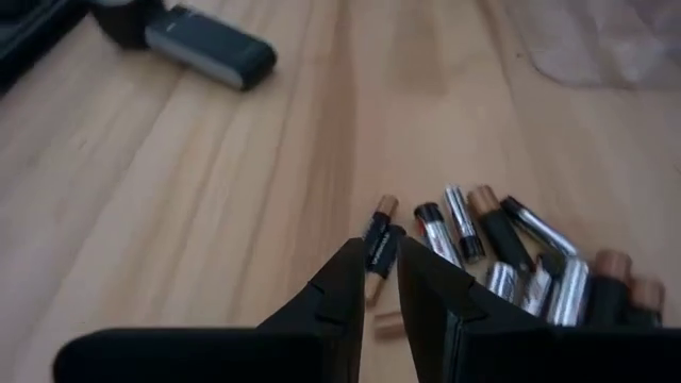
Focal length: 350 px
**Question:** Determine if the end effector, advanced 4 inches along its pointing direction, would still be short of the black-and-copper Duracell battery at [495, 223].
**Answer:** No.

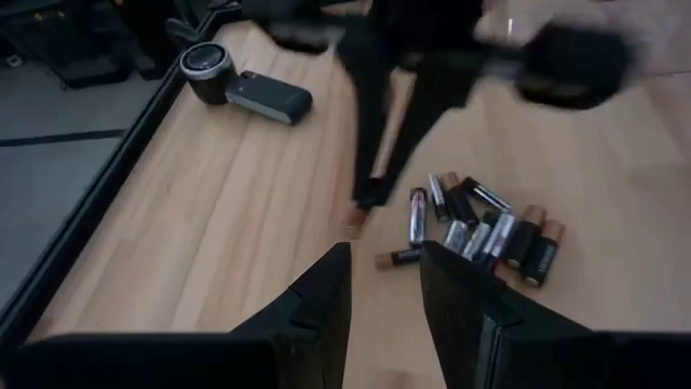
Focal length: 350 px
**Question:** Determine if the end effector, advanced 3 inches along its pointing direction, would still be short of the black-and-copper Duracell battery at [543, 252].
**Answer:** Yes.

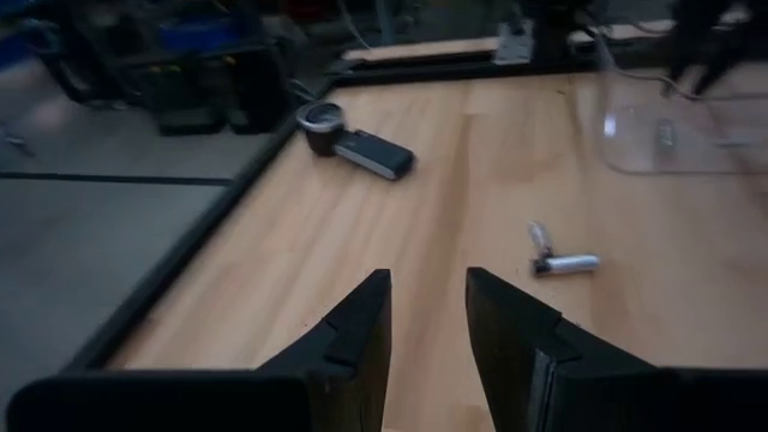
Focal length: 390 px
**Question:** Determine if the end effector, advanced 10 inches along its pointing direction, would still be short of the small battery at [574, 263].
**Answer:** No.

